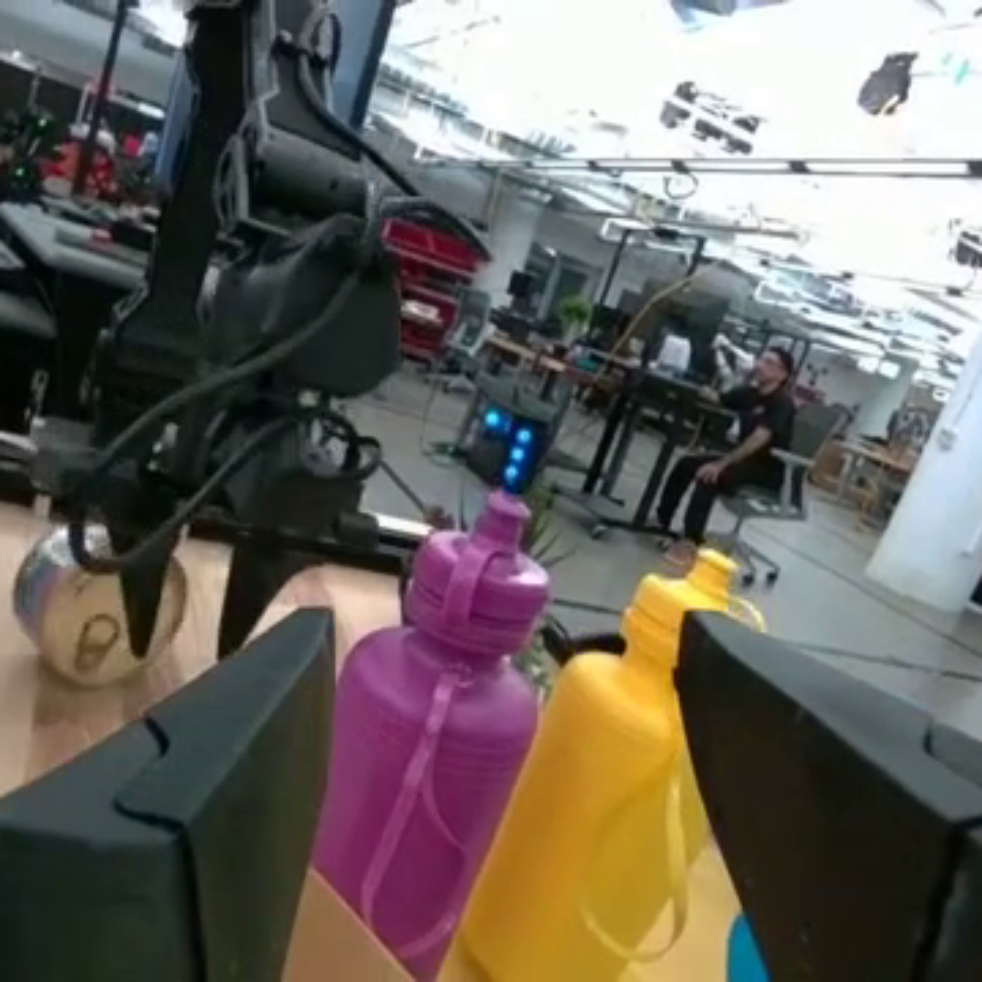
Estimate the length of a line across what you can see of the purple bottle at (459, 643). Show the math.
Actual size ≈ 14.8 cm
Edges: (356, 909), (516, 500)
Apparent size = sqrt((516 - 356)^2 + (909 - 500)^2) = 439 px
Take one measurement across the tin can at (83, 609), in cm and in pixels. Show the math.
Actual size ≈ 9.0 cm
Edges: (14, 589), (174, 637)
Apparent size = sqrt((174 - 14)^2 + (637 - 589)^2) = 167 px
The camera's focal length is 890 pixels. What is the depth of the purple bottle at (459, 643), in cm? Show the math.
Depth = focal length * actual size / apparent size = 890 * 14.8 / 439 = 30.0 cm
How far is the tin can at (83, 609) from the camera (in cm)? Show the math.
Depth = focal length * actual size / apparent size = 890 * 9.0 / 167 = 48.0 cm
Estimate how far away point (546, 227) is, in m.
5.784
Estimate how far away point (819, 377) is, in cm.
599.2
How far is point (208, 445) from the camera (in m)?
0.432
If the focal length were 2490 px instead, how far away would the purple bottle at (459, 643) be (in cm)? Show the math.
Depth = focal length * actual size / apparent size = 2490 * 14.8 / 439 = 83.9 cm
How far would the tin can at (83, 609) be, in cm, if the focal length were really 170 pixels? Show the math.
Depth = focal length * actual size / apparent size = 170 * 9.0 / 167 = 9.2 cm
